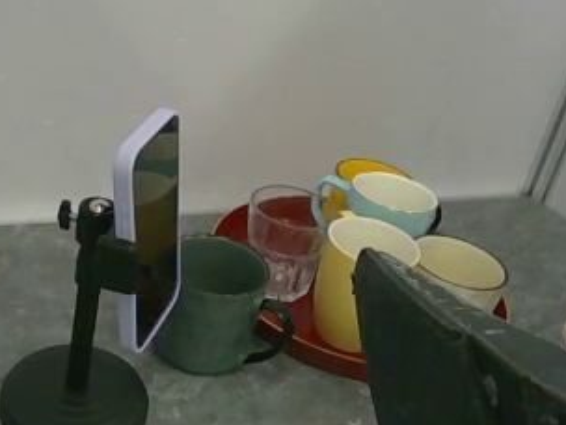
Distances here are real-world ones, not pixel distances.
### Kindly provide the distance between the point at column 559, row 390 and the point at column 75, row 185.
0.758 metres

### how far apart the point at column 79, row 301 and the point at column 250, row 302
0.147 metres

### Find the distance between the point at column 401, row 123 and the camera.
0.974 metres

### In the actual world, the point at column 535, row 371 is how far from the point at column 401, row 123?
0.900 metres

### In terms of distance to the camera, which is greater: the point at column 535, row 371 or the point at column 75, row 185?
the point at column 75, row 185

